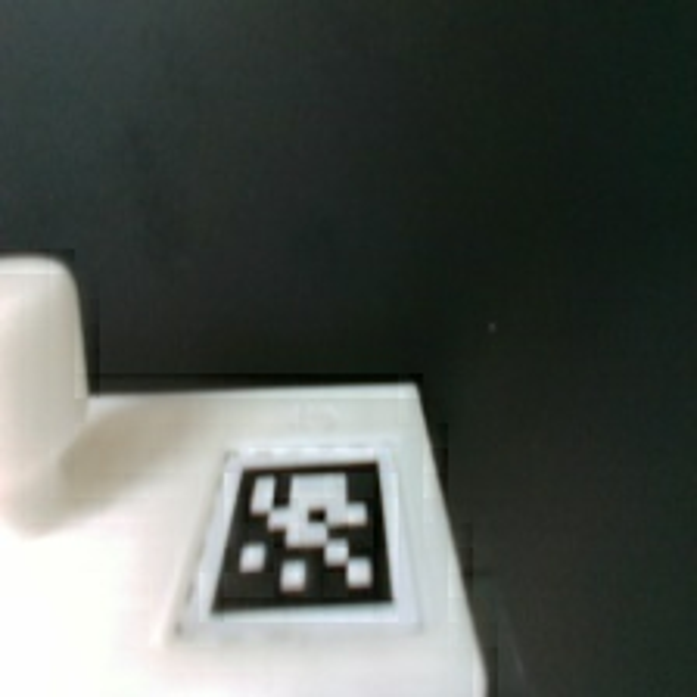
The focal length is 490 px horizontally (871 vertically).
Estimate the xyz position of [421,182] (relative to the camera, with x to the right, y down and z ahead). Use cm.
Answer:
(1.3, -1.8, 9.6)

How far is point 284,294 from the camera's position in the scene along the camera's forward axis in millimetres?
99

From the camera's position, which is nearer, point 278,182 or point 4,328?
point 4,328

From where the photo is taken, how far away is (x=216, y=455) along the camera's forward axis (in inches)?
2.98

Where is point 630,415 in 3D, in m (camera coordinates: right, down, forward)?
(0.058, 0.009, 0.104)

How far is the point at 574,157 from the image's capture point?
3.77 inches

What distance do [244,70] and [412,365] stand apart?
46 millimetres

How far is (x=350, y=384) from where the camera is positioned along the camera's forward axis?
0.334 feet

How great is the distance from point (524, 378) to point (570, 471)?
16 mm

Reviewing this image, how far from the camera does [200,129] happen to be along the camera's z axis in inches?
3.68

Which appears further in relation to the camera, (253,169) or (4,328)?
(253,169)

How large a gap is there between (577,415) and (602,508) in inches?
0.54

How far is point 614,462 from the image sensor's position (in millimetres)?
105

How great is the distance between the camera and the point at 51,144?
0.306 feet

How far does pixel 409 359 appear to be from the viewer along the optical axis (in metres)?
0.101

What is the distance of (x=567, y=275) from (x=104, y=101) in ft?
0.301

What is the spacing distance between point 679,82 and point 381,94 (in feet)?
0.188

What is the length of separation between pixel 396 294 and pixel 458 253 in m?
0.013

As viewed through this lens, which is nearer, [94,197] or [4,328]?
[4,328]

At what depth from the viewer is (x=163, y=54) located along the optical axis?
0.300ft

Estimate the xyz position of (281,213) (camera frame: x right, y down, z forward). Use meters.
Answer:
(-0.014, -0.014, 0.096)
